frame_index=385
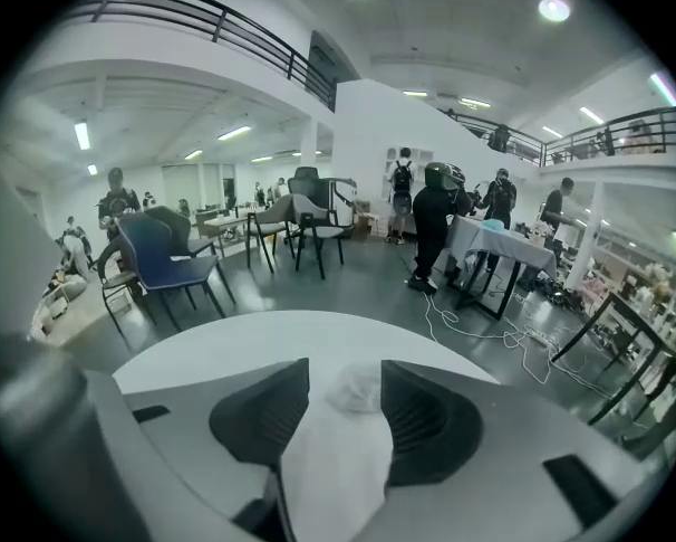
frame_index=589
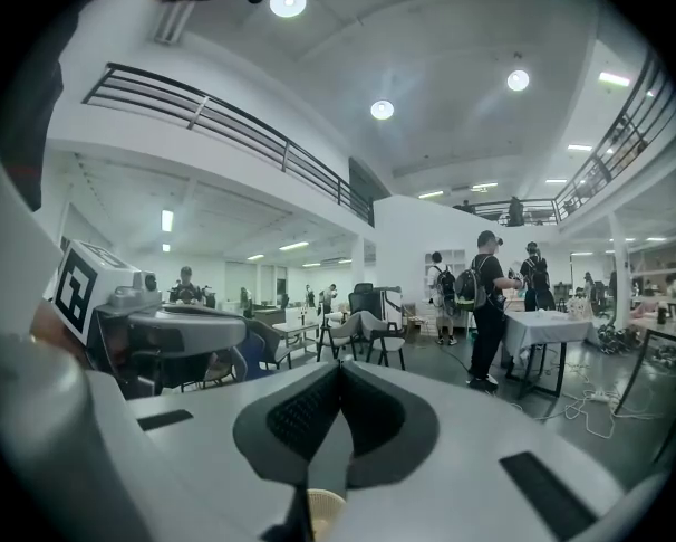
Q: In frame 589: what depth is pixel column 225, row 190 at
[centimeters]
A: 239
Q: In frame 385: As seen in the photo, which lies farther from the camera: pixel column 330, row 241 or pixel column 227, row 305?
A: pixel column 330, row 241
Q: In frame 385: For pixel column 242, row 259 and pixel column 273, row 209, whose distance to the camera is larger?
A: pixel column 242, row 259
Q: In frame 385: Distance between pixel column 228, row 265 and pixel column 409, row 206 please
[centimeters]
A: 292
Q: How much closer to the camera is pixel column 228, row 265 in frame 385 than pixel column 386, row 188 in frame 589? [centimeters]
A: 437
